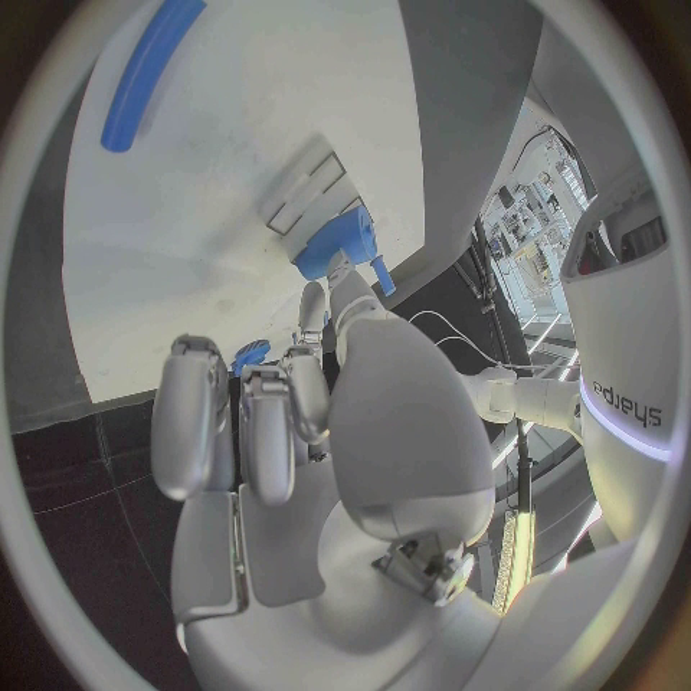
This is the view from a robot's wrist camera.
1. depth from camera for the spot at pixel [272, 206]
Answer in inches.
4.1
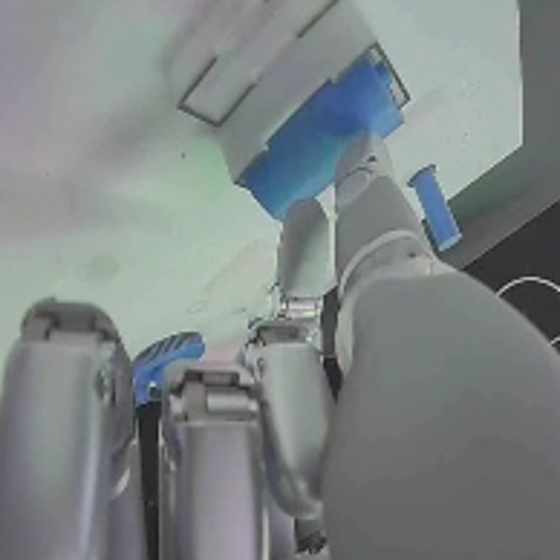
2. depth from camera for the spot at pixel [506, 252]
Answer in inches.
25.7
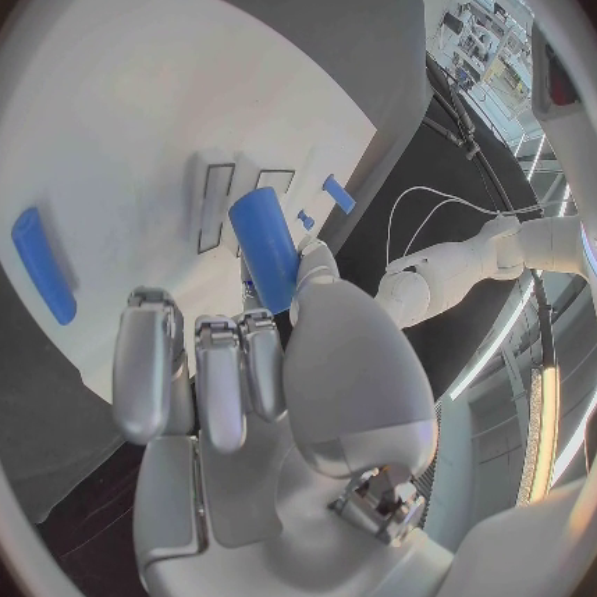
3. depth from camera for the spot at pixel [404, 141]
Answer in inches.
16.0
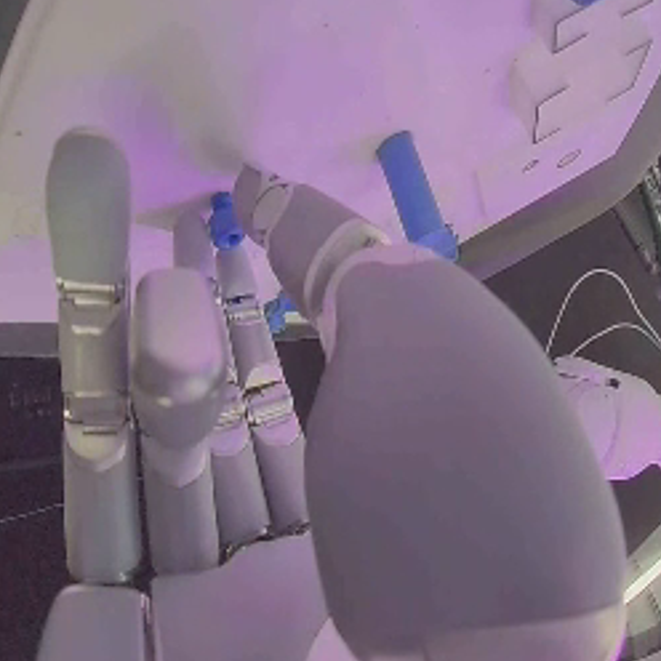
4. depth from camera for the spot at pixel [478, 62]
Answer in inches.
5.1
